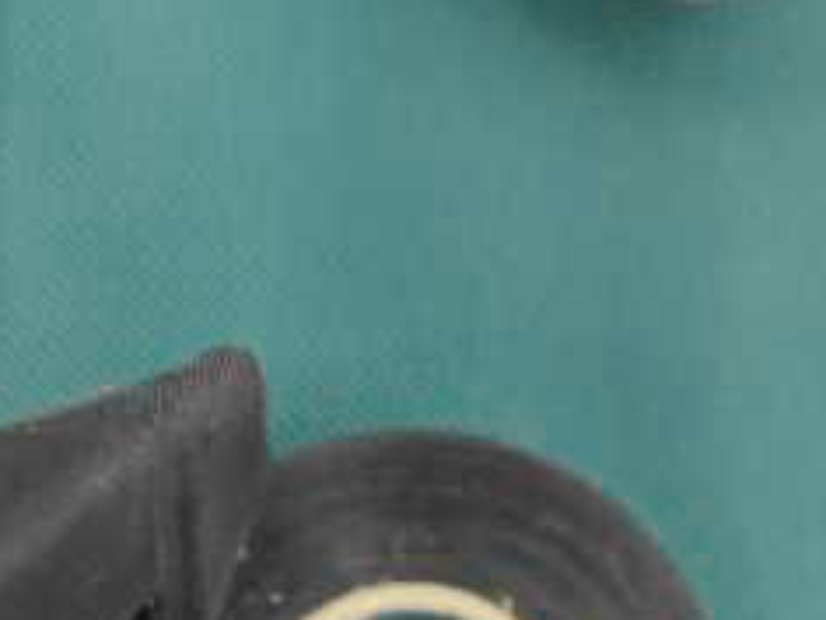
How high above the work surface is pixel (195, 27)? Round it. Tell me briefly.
It's 0 cm up.
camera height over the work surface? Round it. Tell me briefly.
It's 26 cm up.
